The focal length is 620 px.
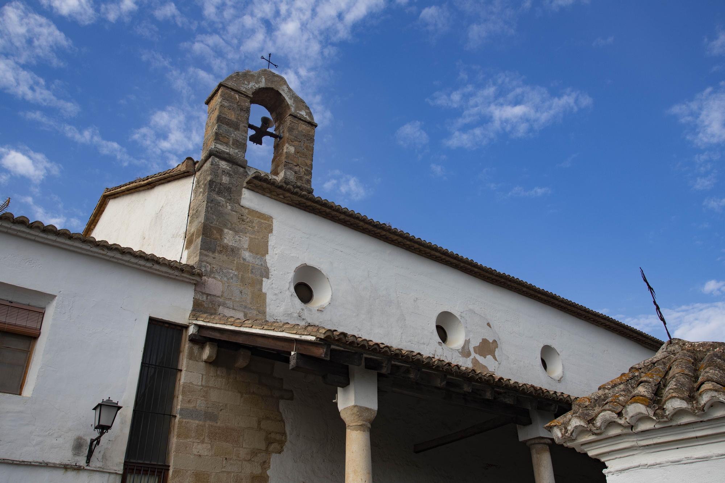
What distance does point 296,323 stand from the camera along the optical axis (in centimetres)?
815

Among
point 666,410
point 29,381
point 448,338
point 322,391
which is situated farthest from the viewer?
point 448,338

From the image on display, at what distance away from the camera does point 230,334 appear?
23.5 ft

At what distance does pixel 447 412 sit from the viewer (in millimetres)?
10477

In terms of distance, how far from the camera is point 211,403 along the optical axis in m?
7.36

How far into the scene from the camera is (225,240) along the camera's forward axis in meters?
8.48

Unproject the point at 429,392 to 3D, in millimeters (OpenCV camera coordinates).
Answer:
(878, 1977, 8078)

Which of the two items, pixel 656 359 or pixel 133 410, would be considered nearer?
pixel 656 359

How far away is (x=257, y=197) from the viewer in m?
9.20

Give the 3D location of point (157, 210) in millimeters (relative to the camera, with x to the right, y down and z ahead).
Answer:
(-3292, -494, 9922)

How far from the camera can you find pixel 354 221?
396 inches

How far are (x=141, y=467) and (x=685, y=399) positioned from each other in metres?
5.43

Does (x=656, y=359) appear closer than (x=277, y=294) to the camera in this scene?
Yes

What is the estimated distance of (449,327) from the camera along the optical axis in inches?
435

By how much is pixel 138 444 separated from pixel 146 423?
239 millimetres

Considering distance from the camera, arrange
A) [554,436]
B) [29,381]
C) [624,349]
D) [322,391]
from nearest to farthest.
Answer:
[554,436] < [29,381] < [322,391] < [624,349]

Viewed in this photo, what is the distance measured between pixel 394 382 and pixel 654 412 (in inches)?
165

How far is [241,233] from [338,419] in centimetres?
294

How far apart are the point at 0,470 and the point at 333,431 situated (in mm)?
4075

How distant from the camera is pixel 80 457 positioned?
626cm

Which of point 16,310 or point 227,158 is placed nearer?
point 16,310

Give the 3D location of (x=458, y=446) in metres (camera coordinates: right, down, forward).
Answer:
(1.65, 3.54, 10.65)

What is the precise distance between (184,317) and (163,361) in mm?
609
